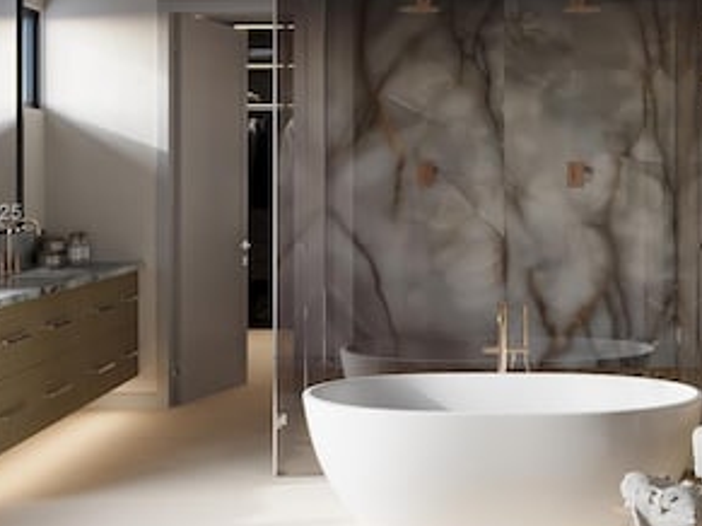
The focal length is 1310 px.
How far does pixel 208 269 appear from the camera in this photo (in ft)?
25.3

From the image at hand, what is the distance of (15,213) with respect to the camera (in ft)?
21.8

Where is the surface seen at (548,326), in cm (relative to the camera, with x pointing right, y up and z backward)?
(85, -28, -556)

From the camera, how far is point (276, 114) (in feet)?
18.4

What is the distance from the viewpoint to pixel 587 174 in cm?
556

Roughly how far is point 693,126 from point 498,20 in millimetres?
948

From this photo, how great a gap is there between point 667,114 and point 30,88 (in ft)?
11.7

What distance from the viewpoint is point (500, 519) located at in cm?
446

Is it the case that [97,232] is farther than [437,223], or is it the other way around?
[97,232]

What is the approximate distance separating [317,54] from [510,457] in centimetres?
207

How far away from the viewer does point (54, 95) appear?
7327 millimetres

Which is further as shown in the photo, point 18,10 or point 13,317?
point 18,10

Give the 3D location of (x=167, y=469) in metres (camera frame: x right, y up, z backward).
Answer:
(-0.79, -0.90, -5.85)

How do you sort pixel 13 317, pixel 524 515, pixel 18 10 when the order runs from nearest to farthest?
pixel 524 515
pixel 13 317
pixel 18 10

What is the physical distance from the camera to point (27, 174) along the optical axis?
7.11 metres

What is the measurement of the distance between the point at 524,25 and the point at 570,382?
60.3 inches

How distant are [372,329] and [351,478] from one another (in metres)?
1.14

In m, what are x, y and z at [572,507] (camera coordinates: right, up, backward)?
(0.75, -0.83, -4.41)

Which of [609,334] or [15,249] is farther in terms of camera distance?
[15,249]

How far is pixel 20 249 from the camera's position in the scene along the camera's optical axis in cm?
698

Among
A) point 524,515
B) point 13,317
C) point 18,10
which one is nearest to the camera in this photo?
point 524,515

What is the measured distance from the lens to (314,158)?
558cm

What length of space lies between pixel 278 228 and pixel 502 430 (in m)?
1.63
